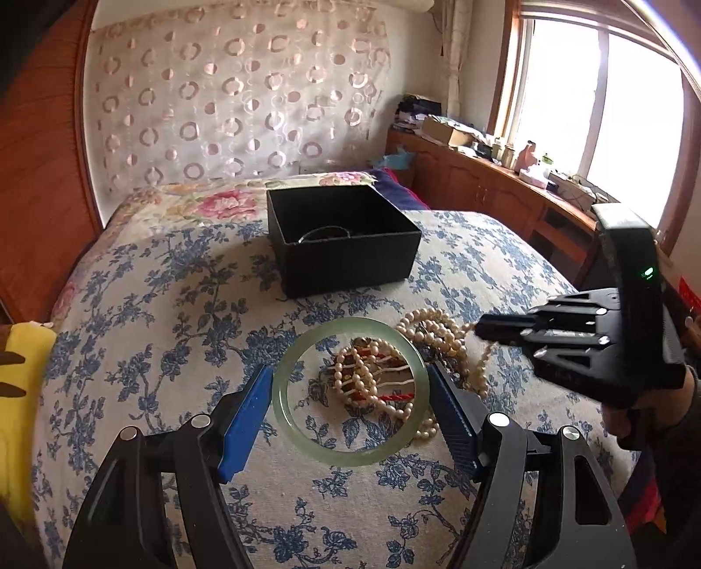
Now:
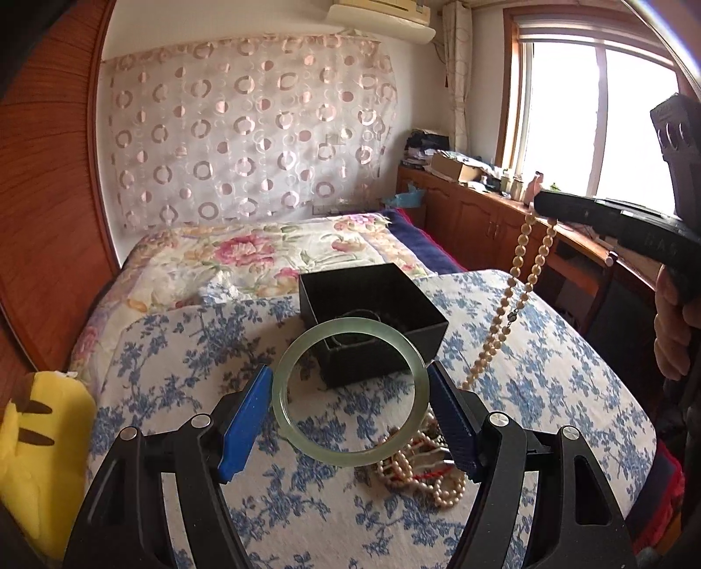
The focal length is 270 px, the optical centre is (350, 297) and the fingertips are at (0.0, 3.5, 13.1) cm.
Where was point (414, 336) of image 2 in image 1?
[383, 238]
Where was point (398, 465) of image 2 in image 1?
[360, 379]
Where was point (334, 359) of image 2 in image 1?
[290, 256]
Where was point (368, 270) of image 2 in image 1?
[340, 190]
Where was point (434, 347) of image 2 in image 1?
[406, 258]
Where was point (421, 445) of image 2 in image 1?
[388, 359]
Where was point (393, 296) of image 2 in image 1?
[366, 217]
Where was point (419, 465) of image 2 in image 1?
[385, 382]
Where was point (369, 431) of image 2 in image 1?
[330, 343]
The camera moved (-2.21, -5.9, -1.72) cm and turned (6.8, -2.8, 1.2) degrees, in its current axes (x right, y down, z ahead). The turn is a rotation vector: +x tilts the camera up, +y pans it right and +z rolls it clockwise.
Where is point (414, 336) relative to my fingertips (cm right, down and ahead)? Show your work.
In image 1: (383, 238)
Lens distortion: small
Without the rotation = (383, 238) rotated by (-6.8, 2.8, -1.2) degrees = (395, 270)
Parallax in y = 270 - 336 = -66 px
Pixels from centre = 270 - 297 = -27 px
Depth = (focal length · move down - pixels from centre · move ahead) / parallax = (270 · (-5.9) - (-27) · (-1.72)) / (-66) = (-1593 - 46.44) / (-66) = -1639.44 / (-66) = 24.8 cm
Right of the camera ≈ 6.1 cm
Down from the camera ≈ 3.6 cm
Offset = (right, down, depth) - fingertips = (6.1, 3.6, 24.8) - (0.0, 3.5, 13.1) = (6.1, 0.1, 11.7) cm
Between the fingers? no
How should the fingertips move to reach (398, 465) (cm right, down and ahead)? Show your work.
In image 1: (360, 379)
Lens distortion: too large to triangulate
Estimated depth ≈ 18.0 cm
Right of the camera ≈ 3.8 cm
Down from the camera ≈ 13.2 cm
Offset = (right, down, depth) - fingertips = (3.8, 13.2, 18.0) - (0.0, 3.5, 13.1) = (3.8, 9.7, 4.9) cm
Between the fingers? no
